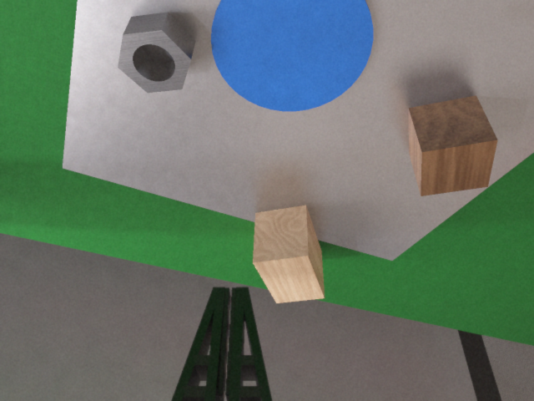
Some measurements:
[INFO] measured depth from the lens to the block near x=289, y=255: 343 mm.
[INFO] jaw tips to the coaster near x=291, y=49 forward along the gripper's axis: 175 mm.
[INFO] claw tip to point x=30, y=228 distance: 370 mm.
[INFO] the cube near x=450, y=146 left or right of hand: Right.
